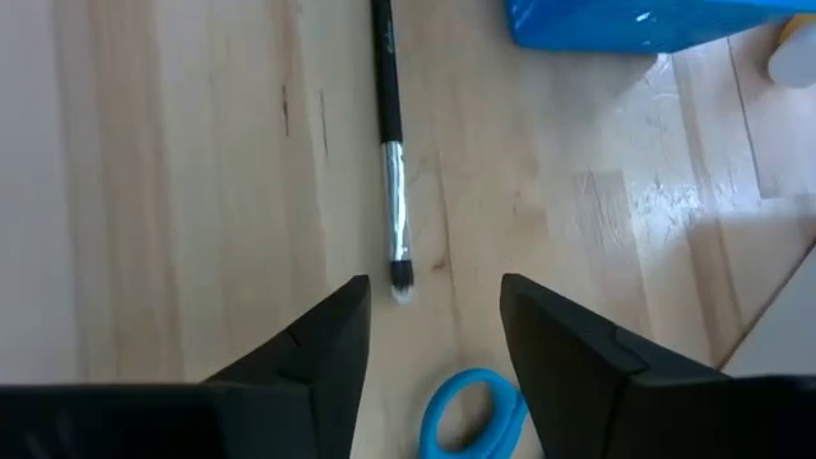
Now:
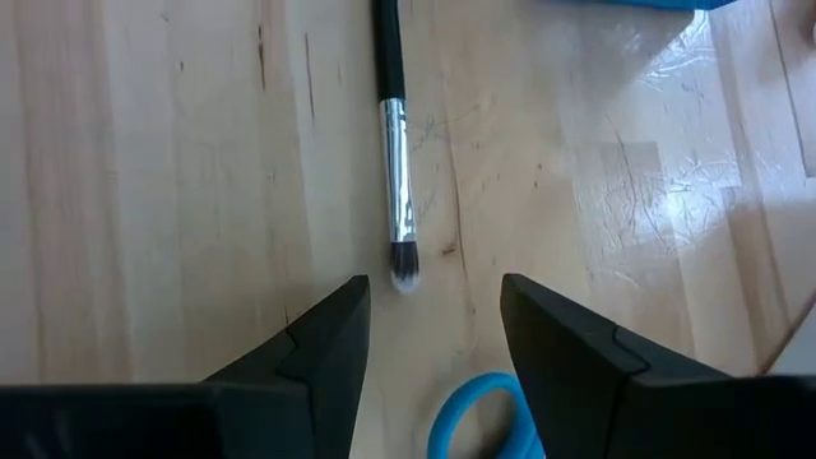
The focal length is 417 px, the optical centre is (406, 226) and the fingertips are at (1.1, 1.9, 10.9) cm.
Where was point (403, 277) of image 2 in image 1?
[401, 289]
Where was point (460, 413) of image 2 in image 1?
[447, 401]
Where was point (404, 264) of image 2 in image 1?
[402, 279]
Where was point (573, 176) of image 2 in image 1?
[547, 202]
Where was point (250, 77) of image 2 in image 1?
[276, 125]
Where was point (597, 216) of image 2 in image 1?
[568, 235]
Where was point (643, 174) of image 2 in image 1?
[609, 198]
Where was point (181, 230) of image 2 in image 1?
[221, 250]
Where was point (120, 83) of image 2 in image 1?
[172, 132]
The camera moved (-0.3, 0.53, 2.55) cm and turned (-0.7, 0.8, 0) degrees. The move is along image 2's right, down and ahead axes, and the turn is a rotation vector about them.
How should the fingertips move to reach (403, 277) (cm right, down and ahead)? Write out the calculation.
Same point in image 1: (401, 289)
Lens distortion: small
Without the rotation = (401, 289) rotated by (0.7, -0.8, 0) degrees = (395, 284)
Shift in x = 395 − 403 = -8 px, too small to triangulate
Estimated depth ≈ 11.6 cm
Right of the camera = (x − centre x) × depth ÷ focal length = (403 − 406) × 11.6 ÷ 417 = -0.1 cm
Down from the camera = (y − centre y) × depth ÷ focal length = (277 − 226) × 11.6 ÷ 417 = 1.4 cm
Offset = (right, down, depth) − fingertips = (-0.1, 1.4, 11.6) − (1.1, 1.9, 10.9) = (-1.2, -0.5, 0.7) cm
Between the fingers? maybe
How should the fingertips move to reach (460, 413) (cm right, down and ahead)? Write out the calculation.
Same point in image 1: (447, 401)
Lens distortion: small
Without the rotation = (447, 401) rotated by (0.7, -0.8, 0) degrees = (441, 395)
Shift in x = 441 − 460 = -19 px
Pixels from centre = 441 − 406 = 35 px
Depth = (focal length × move right − pixels from centre × move ahead) ÷ shift = (417 × (-0.3) − 35 × 2.55) ÷ (-19) = (-125.1 − 89.25) ÷ (-19) = -214.35 ÷ (-19) = 11.3 cm
Right of the camera = (x − centre x) × depth ÷ focal length = (460 − 406) × 11.3 ÷ 417 = 1.5 cm
Down from the camera = (y − centre y) × depth ÷ focal length = (413 − 226) × 11.3 ÷ 417 = 5.1 cm
Offset = (right, down, depth) − fingertips = (1.5, 5.1, 11.3) − (1.1, 1.9, 10.9) = (0.4, 3.2, 0.4) cm
Between the fingers? no
